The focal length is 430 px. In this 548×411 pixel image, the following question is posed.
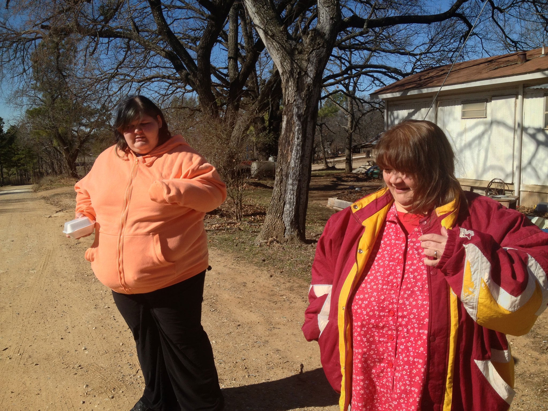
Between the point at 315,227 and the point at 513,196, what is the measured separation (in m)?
4.65

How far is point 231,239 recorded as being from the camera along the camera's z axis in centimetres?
746

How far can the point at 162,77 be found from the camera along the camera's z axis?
15.4 m

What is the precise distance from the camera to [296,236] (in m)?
6.68

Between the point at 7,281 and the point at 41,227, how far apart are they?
14.1 feet

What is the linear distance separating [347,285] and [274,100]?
51.0 ft

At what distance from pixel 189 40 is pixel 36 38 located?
6.89 metres

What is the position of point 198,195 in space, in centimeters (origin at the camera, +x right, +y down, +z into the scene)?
(-40, -5, 223)

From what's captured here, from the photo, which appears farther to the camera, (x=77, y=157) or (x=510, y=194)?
(x=77, y=157)

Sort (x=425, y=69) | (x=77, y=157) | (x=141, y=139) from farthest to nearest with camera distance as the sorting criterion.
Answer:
(x=77, y=157)
(x=425, y=69)
(x=141, y=139)

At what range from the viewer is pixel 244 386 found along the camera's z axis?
3127 mm

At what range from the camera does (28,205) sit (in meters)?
14.2

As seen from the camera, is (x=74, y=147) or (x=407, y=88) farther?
(x=74, y=147)

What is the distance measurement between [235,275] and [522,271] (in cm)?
451

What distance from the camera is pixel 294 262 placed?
5996mm

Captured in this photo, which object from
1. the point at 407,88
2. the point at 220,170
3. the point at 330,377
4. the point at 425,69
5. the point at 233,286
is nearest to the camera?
the point at 330,377

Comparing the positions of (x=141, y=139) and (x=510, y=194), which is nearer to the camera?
(x=141, y=139)

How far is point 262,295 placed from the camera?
16.1 feet

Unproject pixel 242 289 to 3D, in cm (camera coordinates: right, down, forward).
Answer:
(-38, 101, 510)

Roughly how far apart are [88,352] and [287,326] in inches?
70.0

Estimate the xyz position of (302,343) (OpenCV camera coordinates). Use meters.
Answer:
(0.25, 1.22, 3.75)

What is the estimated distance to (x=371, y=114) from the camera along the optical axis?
41125mm

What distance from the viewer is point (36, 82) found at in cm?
1120
